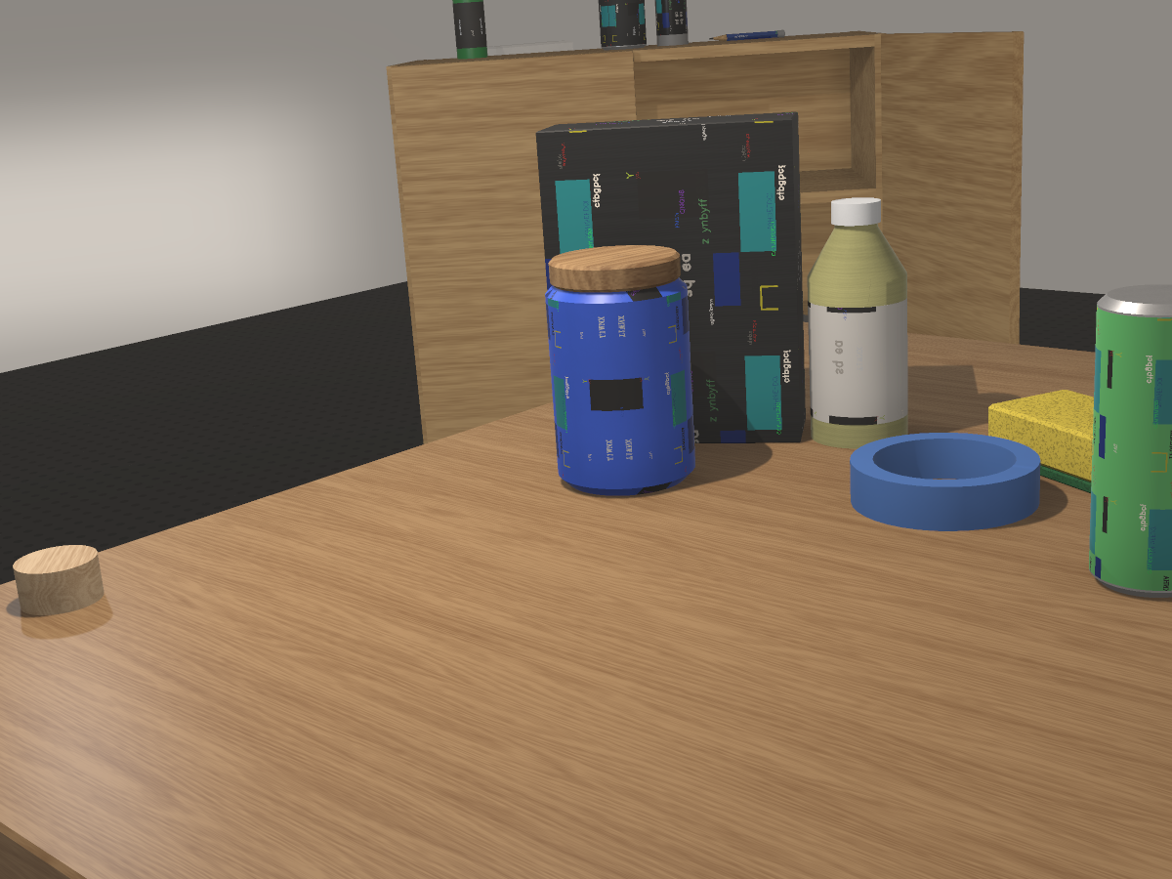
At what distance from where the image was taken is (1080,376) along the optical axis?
1044 millimetres

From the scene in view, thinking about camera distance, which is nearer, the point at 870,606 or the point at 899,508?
the point at 870,606

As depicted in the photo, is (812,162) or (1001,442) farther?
(812,162)

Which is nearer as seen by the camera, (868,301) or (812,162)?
(868,301)

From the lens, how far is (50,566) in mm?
733

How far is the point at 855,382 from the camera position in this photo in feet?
2.953

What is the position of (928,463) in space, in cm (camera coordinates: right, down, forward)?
(19.6, 1.4, 84.3)

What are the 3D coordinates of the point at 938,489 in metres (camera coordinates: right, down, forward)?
(0.181, 0.026, 0.757)

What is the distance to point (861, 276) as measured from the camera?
884mm

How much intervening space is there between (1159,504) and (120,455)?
3792 mm

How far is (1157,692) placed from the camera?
574 mm

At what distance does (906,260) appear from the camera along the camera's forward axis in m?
1.991

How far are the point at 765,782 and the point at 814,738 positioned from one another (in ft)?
0.124

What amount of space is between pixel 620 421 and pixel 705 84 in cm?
154.4

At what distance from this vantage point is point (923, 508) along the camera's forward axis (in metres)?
0.762

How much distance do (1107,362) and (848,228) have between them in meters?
0.272

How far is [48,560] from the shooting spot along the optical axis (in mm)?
743
